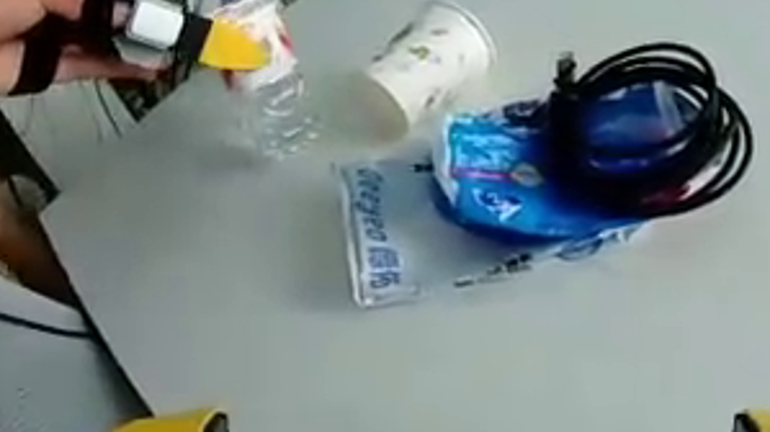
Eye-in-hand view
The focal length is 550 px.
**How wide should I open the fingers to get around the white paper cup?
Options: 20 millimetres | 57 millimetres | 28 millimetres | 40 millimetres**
57 millimetres

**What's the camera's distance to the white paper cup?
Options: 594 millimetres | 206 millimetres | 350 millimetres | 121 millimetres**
350 millimetres

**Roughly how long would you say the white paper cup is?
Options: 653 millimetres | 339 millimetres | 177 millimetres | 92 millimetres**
92 millimetres

